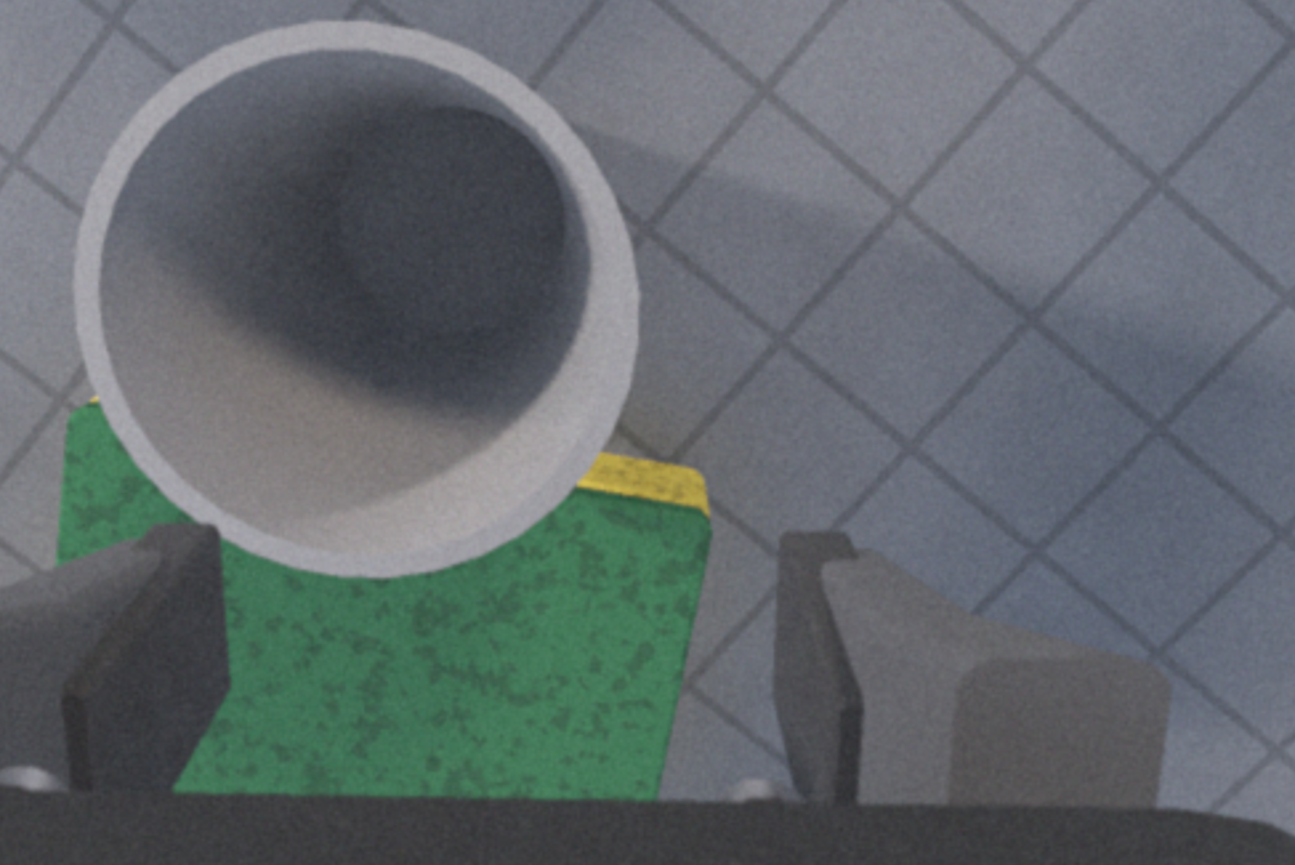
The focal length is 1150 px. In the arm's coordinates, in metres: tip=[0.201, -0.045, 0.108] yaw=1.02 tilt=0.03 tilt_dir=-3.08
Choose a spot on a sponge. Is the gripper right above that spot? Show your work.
Sponge: at (445, 650)
Where the gripper would land: (540, 444)
Offset right in the image ≈ -0.020 m
Offset up in the image ≈ -0.052 m
Image right, in the arm's axes = (cos(yaw), sin(yaw)) = (cos(1.02), sin(1.02)) = (0.523, 0.852)
Image up, in the arm's axes = (-sin(yaw), cos(yaw)) = (-0.852, 0.523)
Move = offset right * image right + offset up * image up = -0.020 * (0.523, 0.852) + (-0.052) * (-0.852, 0.523) = (0.034, -0.044) m
Target = tip + move = (0.201, -0.045) + (0.034, -0.044) = (0.235, -0.089) m
Length of the move = sqrt(0.034^2 + (-0.044)^2) = 0.056 m
Lined up (within 0.02 m)? 0.056 >= 0.02, so no
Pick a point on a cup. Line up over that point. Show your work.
Cup: at (357, 299)
Where the gripper would land: (540, 444)
Offset right in the image ≈ -0.037 m
Offset up in the image ≈ 0.007 m
Image right, in the arm's axes = (cos(yaw), sin(yaw)) = (cos(1.02), sin(1.02)) = (0.523, 0.852)
Image up, in the arm's axes = (-sin(yaw), cos(yaw)) = (-0.852, 0.523)
Move = offset right * image right + offset up * image up = -0.037 * (0.523, 0.852) + 0.007 * (-0.852, 0.523) = (-0.025, -0.028) m
Target = tip + move = (0.201, -0.045) + (-0.025, -0.028) = (0.176, -0.073) m
Length of the move = sqrt((-0.025)^2 + (-0.028)^2) = 0.038 m
Lined up before the move (within 0.02 m)? 0.038 >= 0.02, so no
